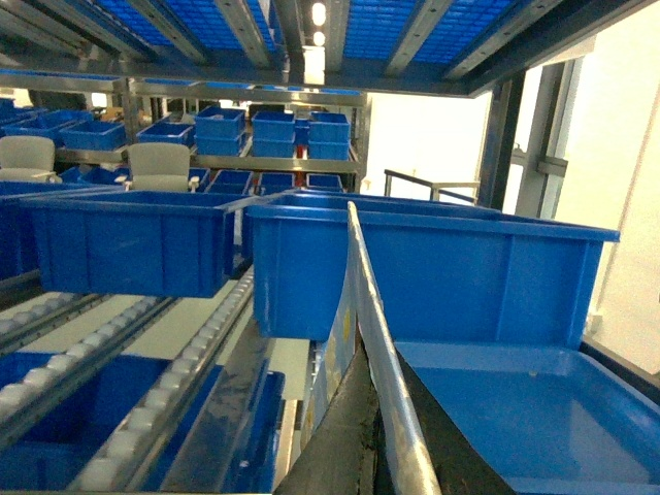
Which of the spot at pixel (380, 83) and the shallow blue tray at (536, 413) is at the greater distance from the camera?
It would be the spot at pixel (380, 83).
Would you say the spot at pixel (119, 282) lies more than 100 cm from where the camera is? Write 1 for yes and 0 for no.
0
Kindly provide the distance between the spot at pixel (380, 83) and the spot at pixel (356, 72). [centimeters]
6.5 cm
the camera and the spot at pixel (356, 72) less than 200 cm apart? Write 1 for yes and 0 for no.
1
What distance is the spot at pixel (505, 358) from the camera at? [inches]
Depth: 20.3 in.
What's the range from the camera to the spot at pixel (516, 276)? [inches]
20.5 in, roughly.
